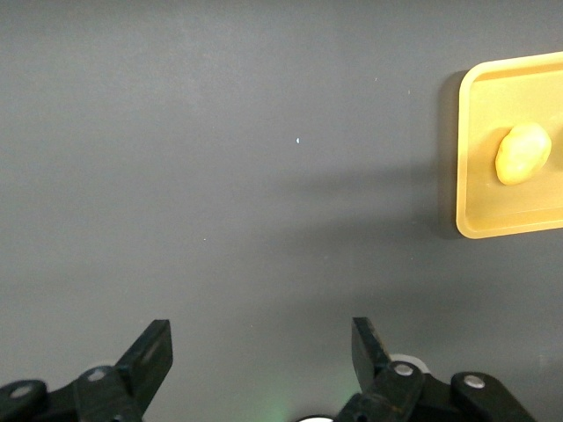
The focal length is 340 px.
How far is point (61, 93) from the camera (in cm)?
48.7
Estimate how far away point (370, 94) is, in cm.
50.0
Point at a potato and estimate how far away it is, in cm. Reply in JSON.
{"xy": [524, 149], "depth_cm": 48.5}
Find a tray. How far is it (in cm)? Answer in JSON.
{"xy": [508, 92], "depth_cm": 50.1}
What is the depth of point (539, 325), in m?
0.631
